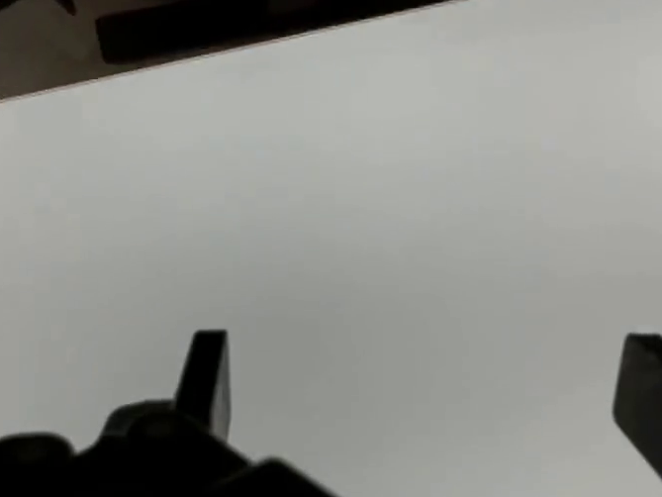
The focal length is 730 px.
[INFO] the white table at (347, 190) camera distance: 51.1 centimeters
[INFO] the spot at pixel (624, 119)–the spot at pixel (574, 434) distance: 23.5 centimeters
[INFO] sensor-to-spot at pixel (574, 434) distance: 55.5 centimeters
